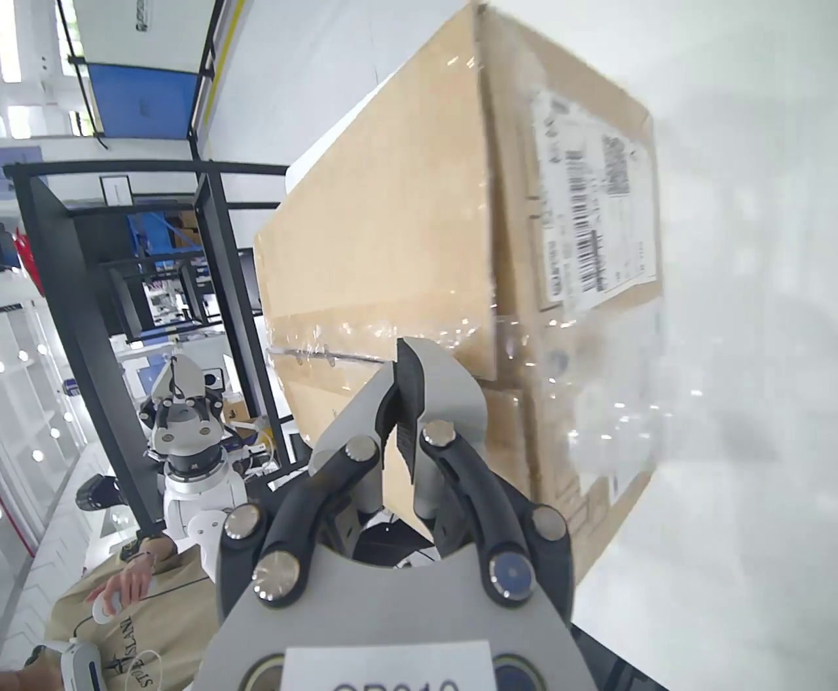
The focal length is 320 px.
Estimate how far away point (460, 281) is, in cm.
11.8
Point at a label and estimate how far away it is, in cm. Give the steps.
Location: (598, 200)
Edge pixels: (589, 113), (604, 300)
Apparent size = sqrt((604 - 589)^2 + (300 - 113)^2) = 188 px
Real size ≈ 8.2 cm
Distance from the camera = focal length * real size / apparent size = 320 * 8.2 / 188 = 14.0 cm
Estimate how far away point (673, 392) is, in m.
0.211
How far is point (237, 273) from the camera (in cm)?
72.9
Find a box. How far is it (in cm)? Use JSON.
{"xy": [481, 212], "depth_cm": 10.5}
